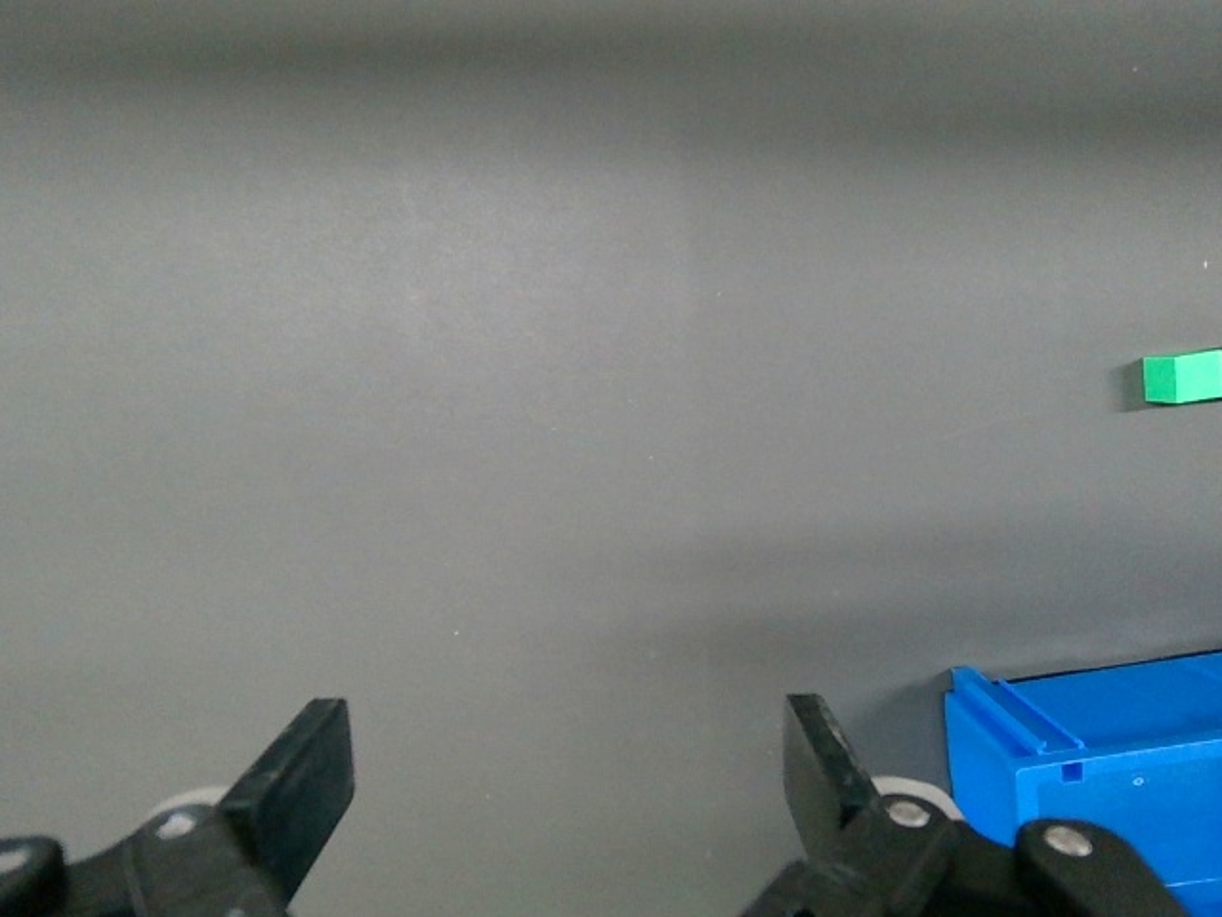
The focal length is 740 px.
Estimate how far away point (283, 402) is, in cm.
57.8
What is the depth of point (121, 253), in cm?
56.4
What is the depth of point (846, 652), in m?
0.606
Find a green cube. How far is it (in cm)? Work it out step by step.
Pixel: (1180, 377)
Opposite edges: (1181, 355), (1186, 402)
Apparent size = √((1186 - 1181)² + (402 - 355)²) = 47 px
Actual size ≈ 3.6 cm
Distance = focal length · actual size / apparent size = 740 · 3.6 / 47 = 56.7 cm
